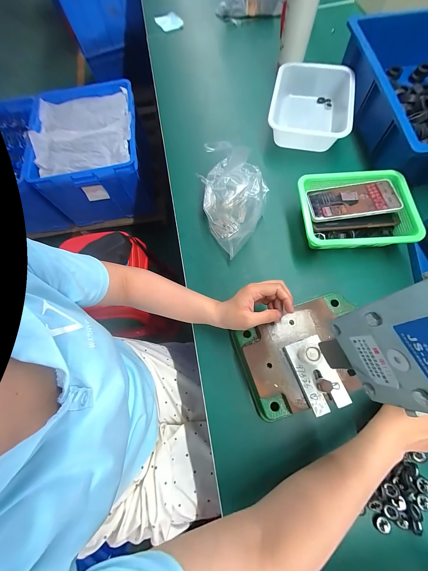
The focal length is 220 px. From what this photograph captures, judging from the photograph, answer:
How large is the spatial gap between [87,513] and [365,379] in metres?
0.285

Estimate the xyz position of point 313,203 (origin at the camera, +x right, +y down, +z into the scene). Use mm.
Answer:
(200, -165, 449)

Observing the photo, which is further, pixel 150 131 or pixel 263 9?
pixel 150 131

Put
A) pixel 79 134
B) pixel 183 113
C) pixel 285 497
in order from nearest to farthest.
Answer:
pixel 285 497
pixel 79 134
pixel 183 113

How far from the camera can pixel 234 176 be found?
40.0 cm

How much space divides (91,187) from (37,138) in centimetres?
32.6

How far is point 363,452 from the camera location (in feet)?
0.937

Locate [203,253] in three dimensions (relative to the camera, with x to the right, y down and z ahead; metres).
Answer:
(-0.023, -0.070, 0.490)

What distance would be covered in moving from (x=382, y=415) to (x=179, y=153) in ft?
5.163

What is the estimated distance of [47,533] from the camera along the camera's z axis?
0.165 meters

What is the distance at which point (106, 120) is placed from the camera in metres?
1.096

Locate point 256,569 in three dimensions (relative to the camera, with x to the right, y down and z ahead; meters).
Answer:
(0.041, 0.273, 0.215)

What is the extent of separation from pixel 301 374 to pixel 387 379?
184 millimetres

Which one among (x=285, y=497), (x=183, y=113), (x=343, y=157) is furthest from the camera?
(x=183, y=113)

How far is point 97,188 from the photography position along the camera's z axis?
3.467 ft

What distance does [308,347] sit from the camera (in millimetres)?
334

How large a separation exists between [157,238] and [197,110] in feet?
2.249

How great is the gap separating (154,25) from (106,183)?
0.589 metres

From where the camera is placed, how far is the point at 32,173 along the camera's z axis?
1.036 metres

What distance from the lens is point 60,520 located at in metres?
0.177

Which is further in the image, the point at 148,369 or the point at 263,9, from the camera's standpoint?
the point at 263,9

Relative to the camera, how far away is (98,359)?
0.947ft

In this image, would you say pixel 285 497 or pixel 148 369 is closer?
pixel 285 497
